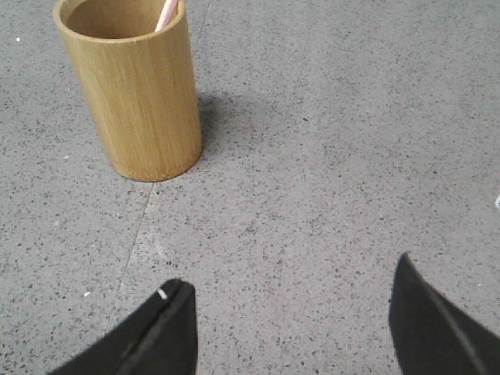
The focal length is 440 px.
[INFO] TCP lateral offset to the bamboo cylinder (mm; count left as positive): 98
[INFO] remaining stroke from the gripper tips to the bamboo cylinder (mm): 187
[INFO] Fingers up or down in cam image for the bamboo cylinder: up
